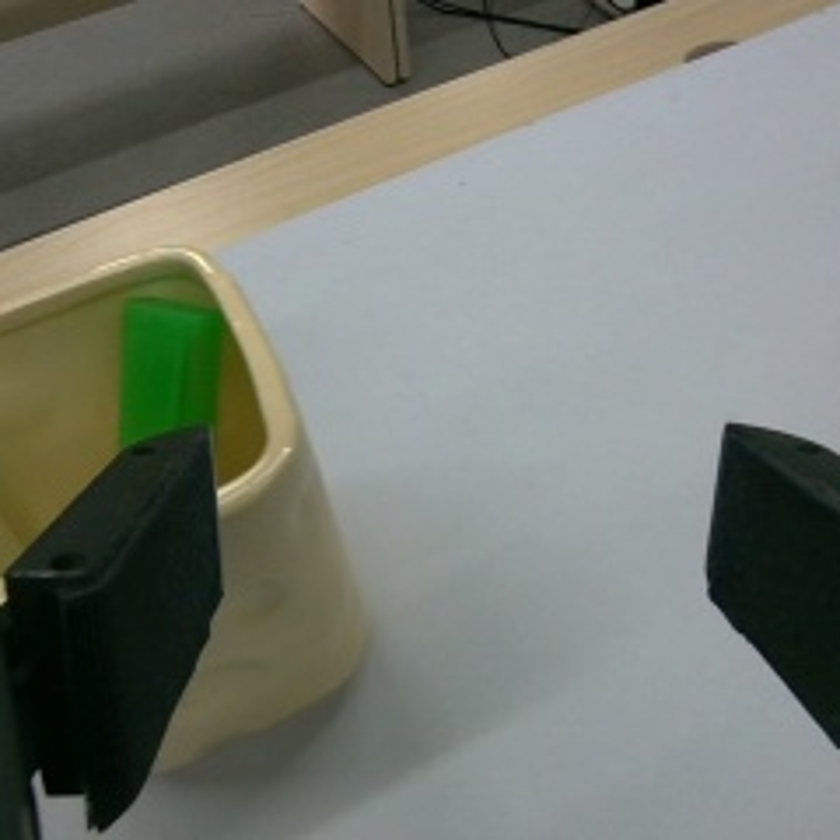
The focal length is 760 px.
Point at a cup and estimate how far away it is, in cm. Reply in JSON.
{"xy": [264, 579], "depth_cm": 15.9}
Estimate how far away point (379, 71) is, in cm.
171.9
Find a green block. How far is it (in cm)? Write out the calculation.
Location: (169, 369)
Edge pixels: (120, 372), (218, 372)
Size in the image = 218 − 120 = 98 px
Physical size ≈ 2.3 cm
Distance = focal length × physical size ÷ size in the image = 760 × 2.3 ÷ 98 = 17.8 cm
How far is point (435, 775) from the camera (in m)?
0.211
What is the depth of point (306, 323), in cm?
32.5
